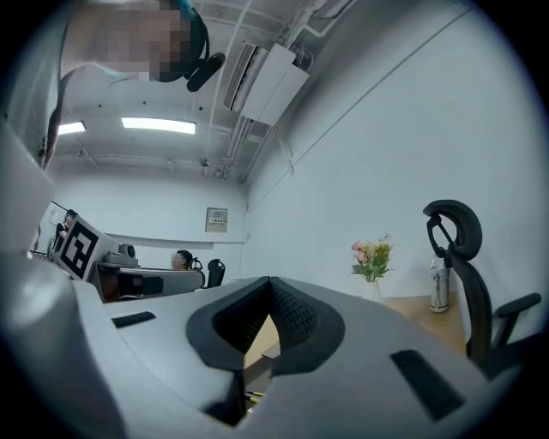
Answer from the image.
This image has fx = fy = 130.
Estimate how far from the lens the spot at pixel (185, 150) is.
The spot at pixel (185, 150) appears at a camera distance of 2.27 metres.
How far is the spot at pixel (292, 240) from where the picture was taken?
Looking through the camera, the spot at pixel (292, 240) is about 1.45 metres away.
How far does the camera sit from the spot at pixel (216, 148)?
The estimated depth of the spot at pixel (216, 148) from the camera is 2.40 metres.
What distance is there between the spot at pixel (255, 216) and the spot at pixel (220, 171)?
Straight-line distance, the spot at pixel (255, 216) to the spot at pixel (220, 171): 1.41 metres.
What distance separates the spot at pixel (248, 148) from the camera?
The photo places the spot at pixel (248, 148) at a depth of 2.46 metres.
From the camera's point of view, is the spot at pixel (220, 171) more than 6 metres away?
no
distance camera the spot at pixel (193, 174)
From the viewpoint of this photo, the spot at pixel (193, 174) is 2.70 metres away.
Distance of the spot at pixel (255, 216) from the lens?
The spot at pixel (255, 216) appears at a camera distance of 2.50 metres.
